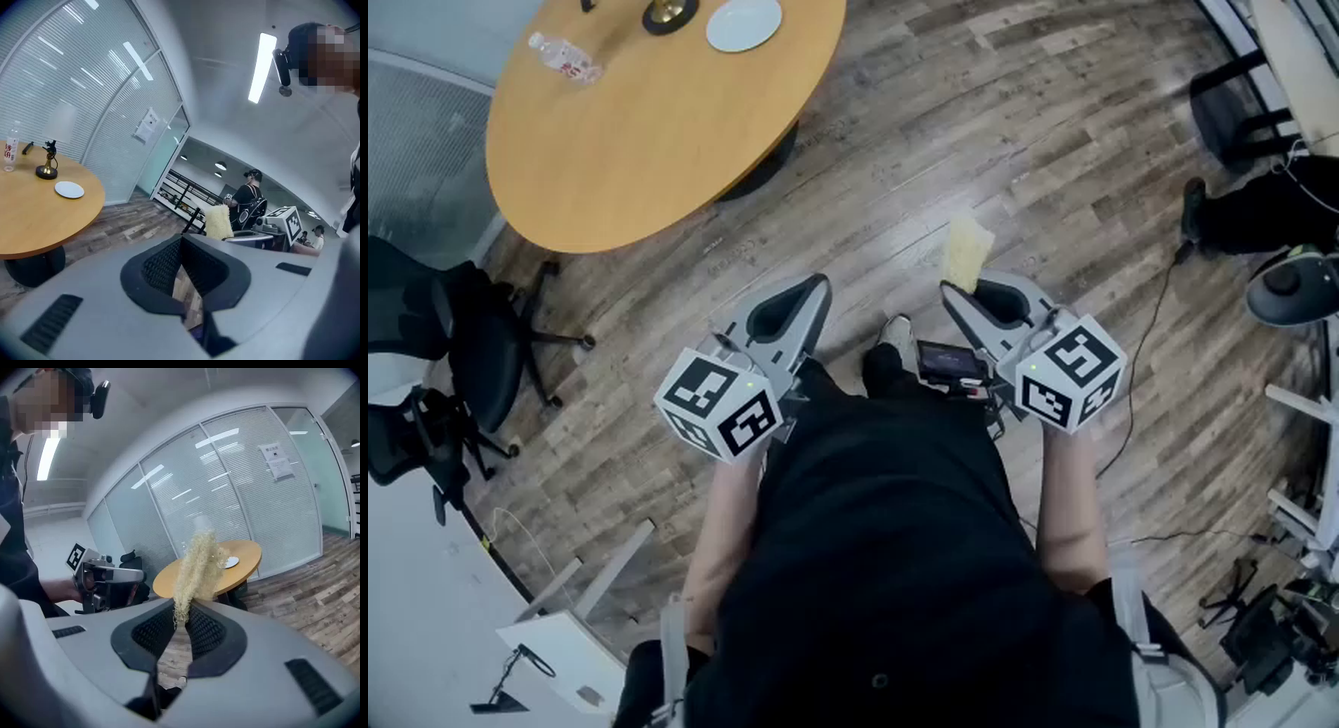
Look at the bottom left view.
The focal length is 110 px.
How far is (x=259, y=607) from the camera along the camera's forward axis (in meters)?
0.951

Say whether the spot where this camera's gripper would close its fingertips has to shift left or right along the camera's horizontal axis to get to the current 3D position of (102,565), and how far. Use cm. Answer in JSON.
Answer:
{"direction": "left", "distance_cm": 16.3}

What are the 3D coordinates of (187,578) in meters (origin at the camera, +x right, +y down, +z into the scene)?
(0.007, 0.030, 0.102)

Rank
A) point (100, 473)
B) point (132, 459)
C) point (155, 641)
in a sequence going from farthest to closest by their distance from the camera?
point (100, 473)
point (132, 459)
point (155, 641)

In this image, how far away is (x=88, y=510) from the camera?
2273mm

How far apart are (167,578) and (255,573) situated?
130.2 cm

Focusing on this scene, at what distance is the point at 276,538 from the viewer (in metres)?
1.119

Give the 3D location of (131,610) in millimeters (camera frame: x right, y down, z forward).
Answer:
(-37, 47, 70)

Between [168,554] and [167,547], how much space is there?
4.89 inches

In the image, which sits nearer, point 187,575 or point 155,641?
point 155,641

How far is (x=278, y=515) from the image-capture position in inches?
40.54

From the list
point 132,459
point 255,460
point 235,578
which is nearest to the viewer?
point 235,578

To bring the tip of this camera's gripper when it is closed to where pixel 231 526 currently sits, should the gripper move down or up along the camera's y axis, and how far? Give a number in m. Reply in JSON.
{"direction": "up", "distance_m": 0.348}

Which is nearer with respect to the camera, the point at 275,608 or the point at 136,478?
the point at 275,608

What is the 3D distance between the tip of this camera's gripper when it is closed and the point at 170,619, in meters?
0.024

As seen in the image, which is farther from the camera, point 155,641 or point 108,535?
point 108,535

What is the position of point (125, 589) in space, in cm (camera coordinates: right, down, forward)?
(-11.8, 8.9, 20.9)

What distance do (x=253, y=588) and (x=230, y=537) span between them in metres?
0.797

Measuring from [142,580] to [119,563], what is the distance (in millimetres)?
2576

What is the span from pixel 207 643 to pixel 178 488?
163.9 cm

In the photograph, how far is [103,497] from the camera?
1954 mm

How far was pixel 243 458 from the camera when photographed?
0.985 meters

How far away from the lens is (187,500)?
141.5 cm

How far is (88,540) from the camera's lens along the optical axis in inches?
94.80

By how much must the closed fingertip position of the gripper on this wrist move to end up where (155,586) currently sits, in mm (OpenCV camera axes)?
(-204, 271, 755)

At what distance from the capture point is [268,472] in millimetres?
922

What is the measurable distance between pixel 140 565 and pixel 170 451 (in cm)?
188.6
